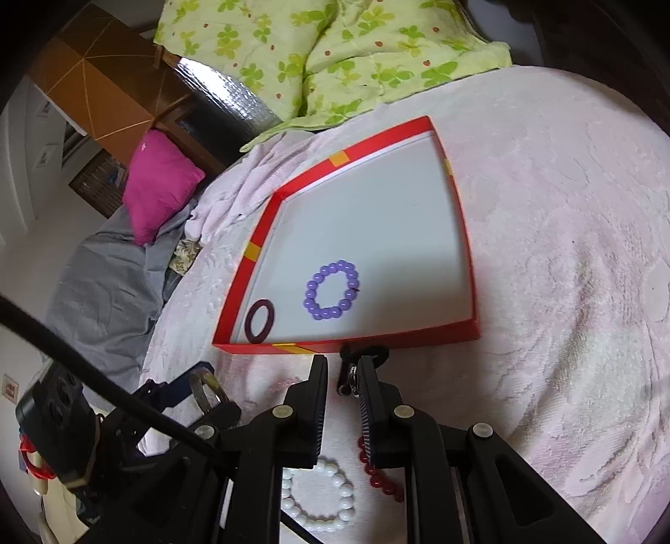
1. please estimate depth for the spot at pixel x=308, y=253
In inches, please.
About 11.0 inches from the camera.
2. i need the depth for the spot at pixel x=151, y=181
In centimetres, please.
That's 66.8 centimetres.
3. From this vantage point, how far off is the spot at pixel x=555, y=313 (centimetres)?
Somewhere near 11.6 centimetres.
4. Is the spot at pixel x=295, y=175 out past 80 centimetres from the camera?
No.
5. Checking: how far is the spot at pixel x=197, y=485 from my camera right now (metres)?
It's 0.046 metres away.
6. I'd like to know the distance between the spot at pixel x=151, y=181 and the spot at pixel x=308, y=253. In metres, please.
Around 0.825 metres, point to point.
